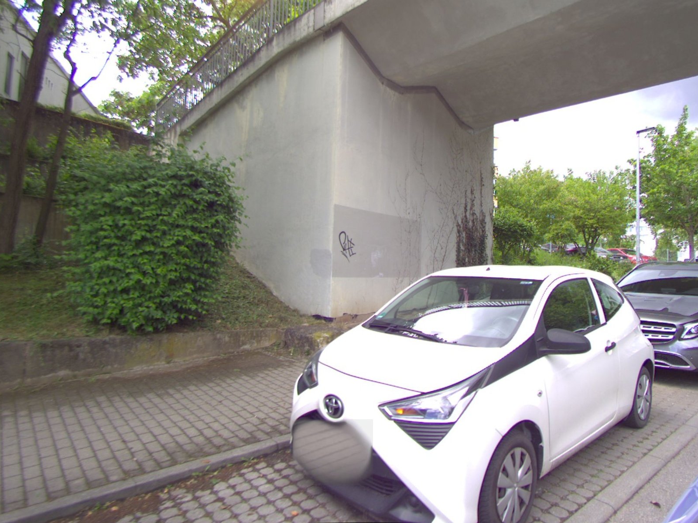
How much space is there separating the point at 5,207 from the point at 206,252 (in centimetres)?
389

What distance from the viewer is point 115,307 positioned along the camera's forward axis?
214 inches

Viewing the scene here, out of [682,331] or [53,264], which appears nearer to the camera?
[682,331]

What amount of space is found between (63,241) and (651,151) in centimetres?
3028

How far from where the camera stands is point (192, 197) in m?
5.80

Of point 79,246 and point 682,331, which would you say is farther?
point 79,246

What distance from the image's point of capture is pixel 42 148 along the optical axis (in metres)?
11.2

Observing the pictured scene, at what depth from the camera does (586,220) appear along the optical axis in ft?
62.8

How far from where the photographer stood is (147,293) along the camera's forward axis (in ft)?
18.3

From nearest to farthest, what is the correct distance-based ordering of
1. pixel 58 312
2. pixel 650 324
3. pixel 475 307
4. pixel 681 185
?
pixel 475 307 → pixel 650 324 → pixel 58 312 → pixel 681 185

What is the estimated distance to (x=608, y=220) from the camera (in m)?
17.0

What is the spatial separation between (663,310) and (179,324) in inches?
252

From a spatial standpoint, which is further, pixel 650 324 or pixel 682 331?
pixel 650 324

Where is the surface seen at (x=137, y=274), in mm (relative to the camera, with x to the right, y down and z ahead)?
(-2516, 146, 5294)

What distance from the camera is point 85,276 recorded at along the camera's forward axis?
5739 mm

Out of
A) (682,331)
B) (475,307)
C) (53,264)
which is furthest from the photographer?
(53,264)

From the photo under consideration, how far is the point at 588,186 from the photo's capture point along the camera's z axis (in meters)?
18.6

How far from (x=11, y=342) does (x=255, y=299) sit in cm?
353

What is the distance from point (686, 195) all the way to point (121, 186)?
30.9 meters

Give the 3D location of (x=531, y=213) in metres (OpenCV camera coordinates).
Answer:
(6.24, -1.57, 14.48)

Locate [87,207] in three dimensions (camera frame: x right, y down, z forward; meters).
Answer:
(-3.15, -0.64, 5.38)

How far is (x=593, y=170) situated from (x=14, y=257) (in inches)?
768

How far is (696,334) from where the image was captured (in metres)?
5.00
